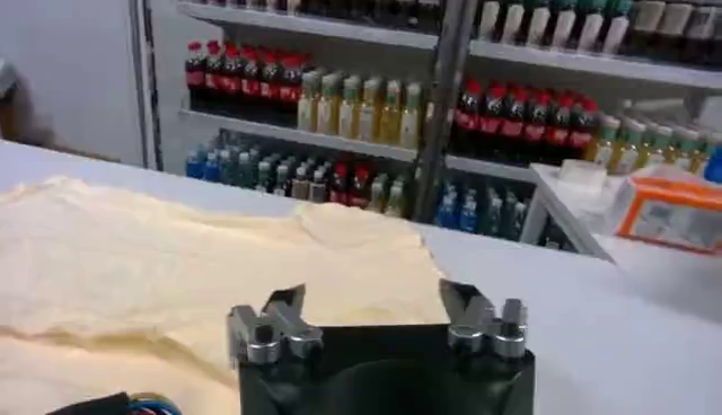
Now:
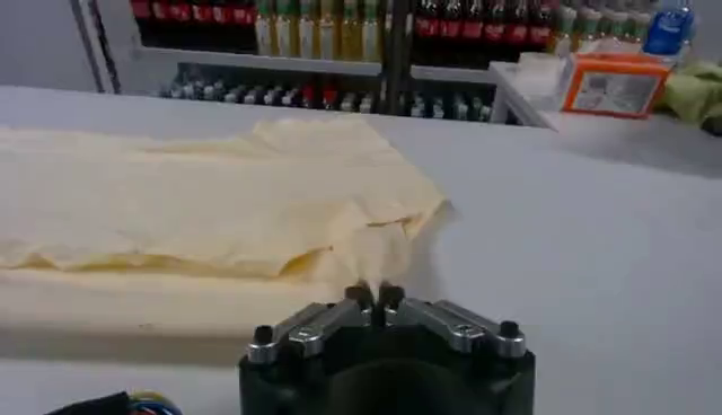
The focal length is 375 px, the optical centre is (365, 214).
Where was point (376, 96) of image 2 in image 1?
[408, 180]
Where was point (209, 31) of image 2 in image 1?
[254, 103]
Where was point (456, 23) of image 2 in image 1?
[496, 120]
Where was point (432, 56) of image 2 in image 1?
[469, 149]
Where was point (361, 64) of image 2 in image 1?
[397, 150]
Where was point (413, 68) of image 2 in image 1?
[448, 157]
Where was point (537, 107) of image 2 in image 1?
[590, 229]
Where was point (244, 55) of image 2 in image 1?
[284, 129]
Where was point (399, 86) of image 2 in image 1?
[433, 173]
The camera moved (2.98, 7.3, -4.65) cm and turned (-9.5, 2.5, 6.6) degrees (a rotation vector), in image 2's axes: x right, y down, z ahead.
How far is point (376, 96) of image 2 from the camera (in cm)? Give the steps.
In image 1: (408, 180)
Lens distortion: small
With the camera's turn undone = (408, 180) rotated by (9.5, -2.5, -6.6) degrees = (385, 112)
Parallax in y = 112 - 96 = 16 px
Pixels from centre = 112 - 214 = -102 px
Depth = (focal length * move down - pixels from centre * move ahead) / parallax = (375 * 7.3 - (-102) * (-4.65)) / 16 = (2737.5 - 474.3) / 16 = 2263.2 / 16 = 141.4 cm
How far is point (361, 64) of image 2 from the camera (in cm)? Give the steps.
In image 1: (397, 150)
Lens distortion: small
With the camera's turn undone = (397, 150) rotated by (9.5, -2.5, -6.6) degrees = (370, 81)
Parallax in y = 81 - 64 = 17 px
Pixels from centre = 81 - 214 = -133 px
Depth = (focal length * move down - pixels from centre * move ahead) / parallax = (375 * 7.3 - (-133) * (-4.65)) / 17 = (2737.5 - 618.45) / 17 = 2119.05 / 17 = 124.7 cm
